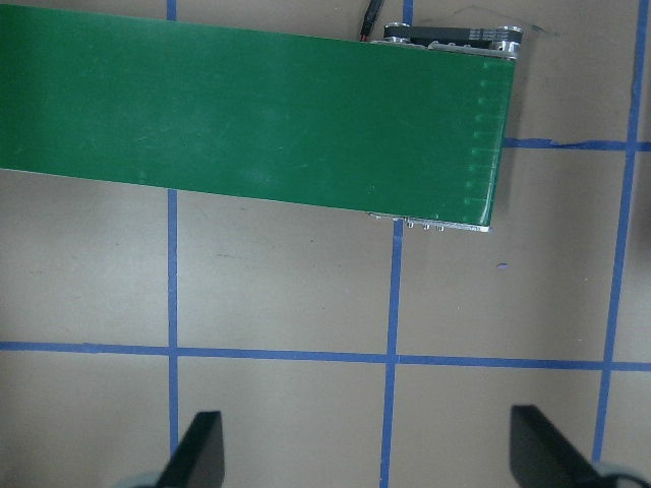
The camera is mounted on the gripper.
Operator: From where the camera stands, is the surface at (253, 255) or the surface at (364, 94) closer?
Robot: surface at (364, 94)
Operator: Report the depth value at the surface at (219, 309). [cm] Number only.
Robot: 52.3
Operator: Is it the case that the surface at (631, 242) is closer to the camera than the surface at (417, 78)? True or false?
Robot: False
Operator: What's the length of the vector from the surface at (312, 407) to the surface at (631, 242), in cm? Number only.
Robot: 39.4
Operator: distance camera the surface at (154, 338)
[cm] Number only.
Robot: 52.9
Operator: How far is the surface at (253, 255) away from the surface at (417, 78), in cm? Number only.
Robot: 24.7
